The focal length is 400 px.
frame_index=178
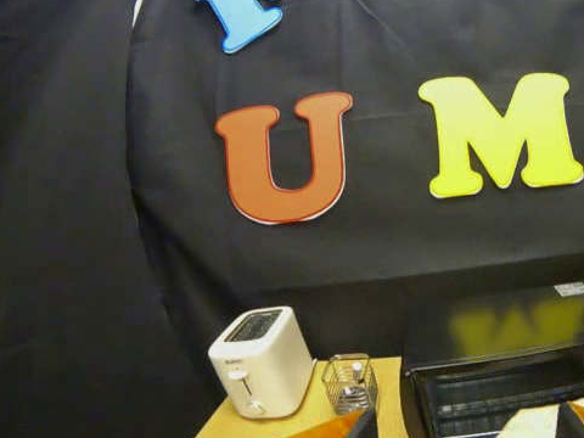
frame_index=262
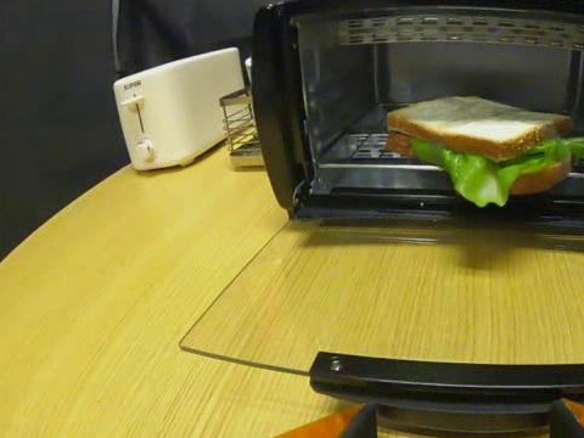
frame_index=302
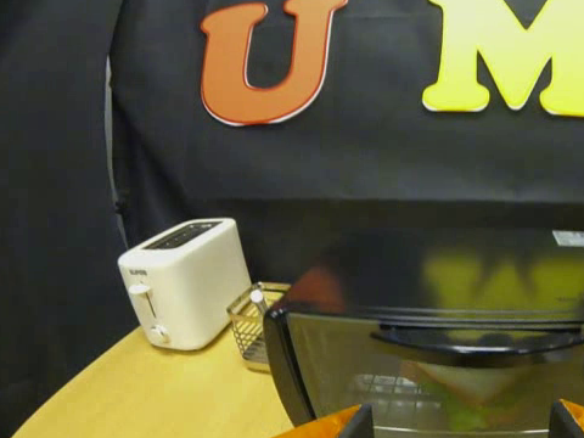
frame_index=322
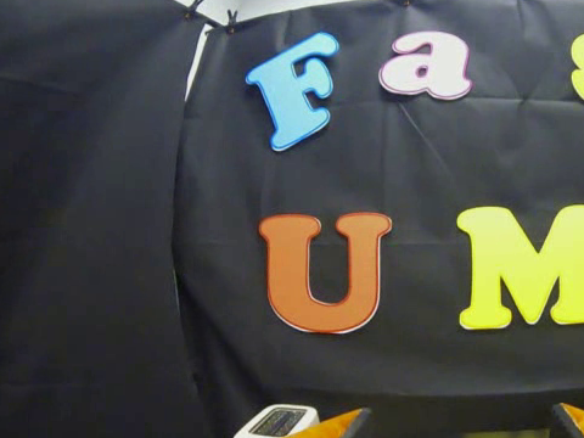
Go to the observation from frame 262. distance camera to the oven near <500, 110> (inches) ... 9.3
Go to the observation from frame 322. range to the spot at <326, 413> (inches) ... 29.4
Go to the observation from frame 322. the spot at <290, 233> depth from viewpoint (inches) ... 33.4
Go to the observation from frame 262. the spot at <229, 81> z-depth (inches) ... 22.6
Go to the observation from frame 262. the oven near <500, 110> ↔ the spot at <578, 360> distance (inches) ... 7.8
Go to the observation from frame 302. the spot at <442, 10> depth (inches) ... 20.3
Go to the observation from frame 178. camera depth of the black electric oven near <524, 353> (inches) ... 12.3
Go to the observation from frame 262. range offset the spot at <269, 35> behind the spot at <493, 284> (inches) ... 1.2
